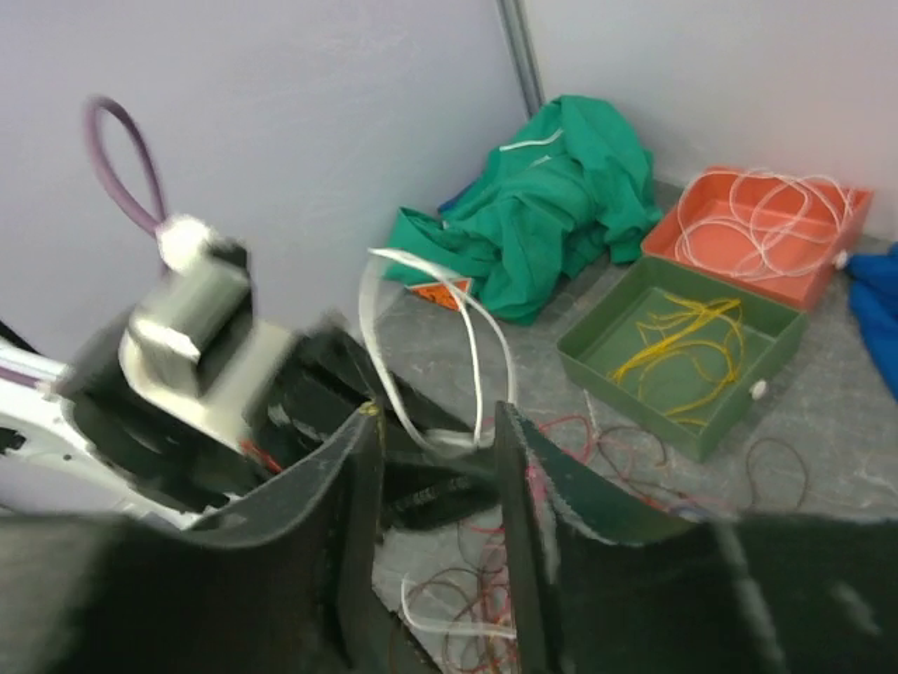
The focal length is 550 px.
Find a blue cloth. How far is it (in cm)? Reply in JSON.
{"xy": [874, 288], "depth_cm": 59.5}
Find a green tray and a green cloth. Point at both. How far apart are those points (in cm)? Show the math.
Green tray: pixel (606, 337), depth ≈ 70.0 cm
Green cloth: pixel (566, 197), depth ≈ 71.0 cm
Gap in the image plane ≈ 18.8 cm
Depth gap = 71.0 − 70.0 = 1.0 cm
Straight-line distance = √(gap in the image plane² + depth gap²) = √(18.8² + 1.0²) = 18.8 cm
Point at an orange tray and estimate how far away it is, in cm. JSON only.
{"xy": [719, 230], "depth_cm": 74.5}
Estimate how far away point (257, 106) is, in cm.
70.6
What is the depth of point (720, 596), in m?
0.04
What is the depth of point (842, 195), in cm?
64.8
